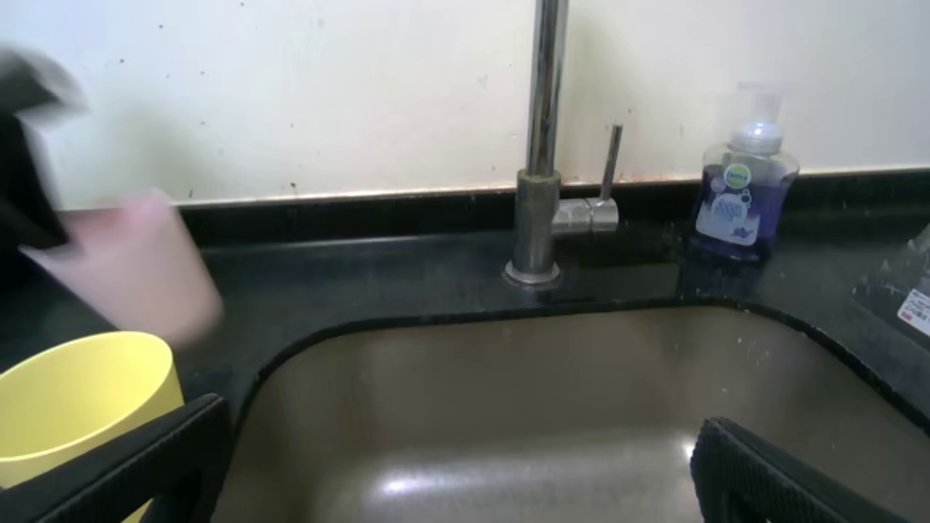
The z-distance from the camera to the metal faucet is 41.0 cm.
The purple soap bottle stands 13.6 cm high.
